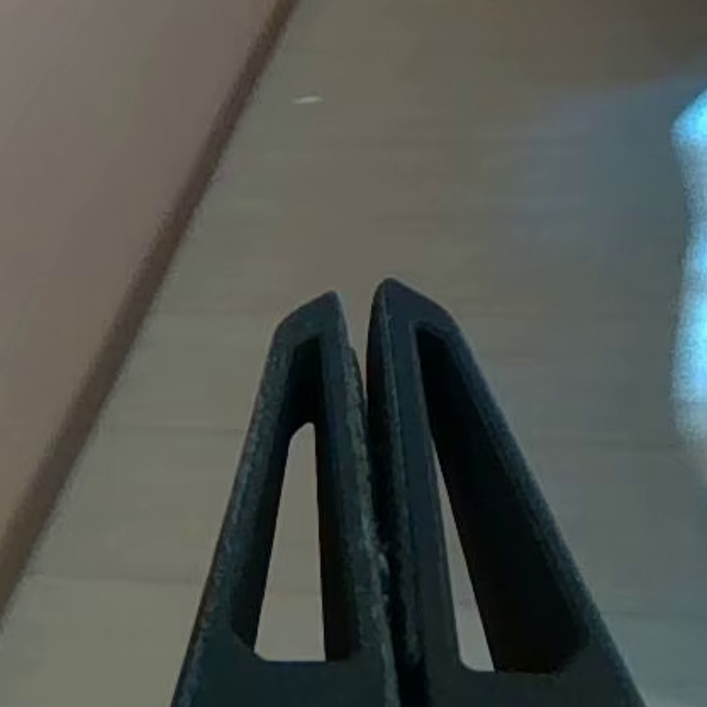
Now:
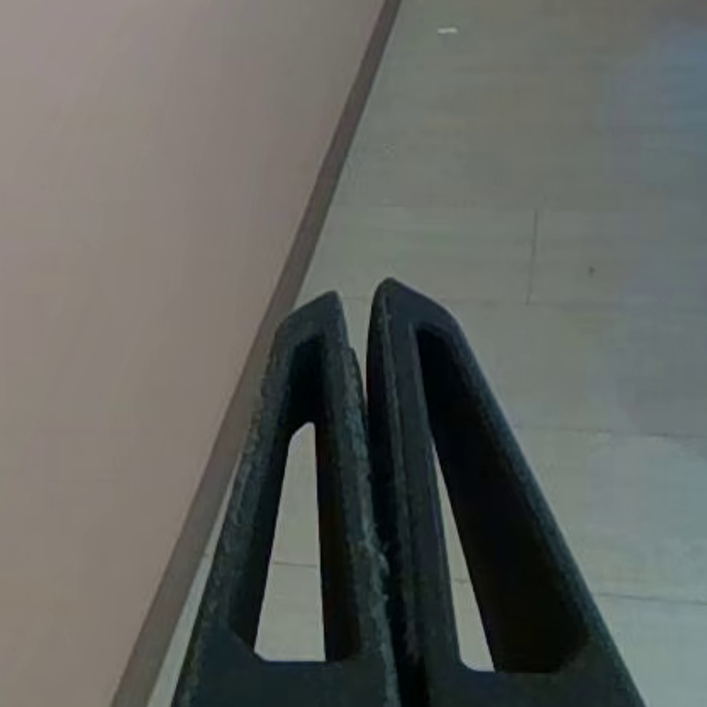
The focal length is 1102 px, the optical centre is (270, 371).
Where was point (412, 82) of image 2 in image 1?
[264, 161]
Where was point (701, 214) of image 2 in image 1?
[541, 320]
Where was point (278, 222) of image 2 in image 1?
[69, 354]
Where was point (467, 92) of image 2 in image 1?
[317, 173]
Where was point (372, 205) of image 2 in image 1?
[199, 313]
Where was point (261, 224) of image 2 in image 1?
[37, 365]
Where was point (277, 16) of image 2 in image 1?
[51, 130]
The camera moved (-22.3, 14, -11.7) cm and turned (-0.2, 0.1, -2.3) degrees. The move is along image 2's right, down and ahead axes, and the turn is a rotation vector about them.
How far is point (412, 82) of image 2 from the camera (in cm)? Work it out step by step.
In image 1: (264, 161)
Lens distortion: small
With the camera's turn undone = (264, 161) rotated by (0.2, -0.1, 2.3) degrees = (271, 157)
Parallax in x = 271 - 412 = -141 px
Pixels from centre = 271 - 270 = 1 px
Depth = (focal length · move right - pixels from centre · move ahead) / parallax = (1102 · (-22.3) - 1 · (-11.7)) / (-141) = (-24574.6 - (-11.7)) / (-141) = -24562.9 / (-141) = 174.2 cm
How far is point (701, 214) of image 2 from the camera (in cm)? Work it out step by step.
In image 1: (541, 320)
Lens distortion: small
With the camera's turn undone = (541, 320) rotated by (0.2, -0.1, 2.3) degrees = (541, 327)
Parallax in x = 541 - 701 = -160 px
Pixels from centre = 541 - 270 = 271 px
Depth = (focal length · move right - pixels from centre · move ahead) / parallax = (1102 · (-22.3) - 271 · (-11.7)) / (-160) = (-24574.6 - (-3170.7)) / (-160) = -21403.9 / (-160) = 133.8 cm
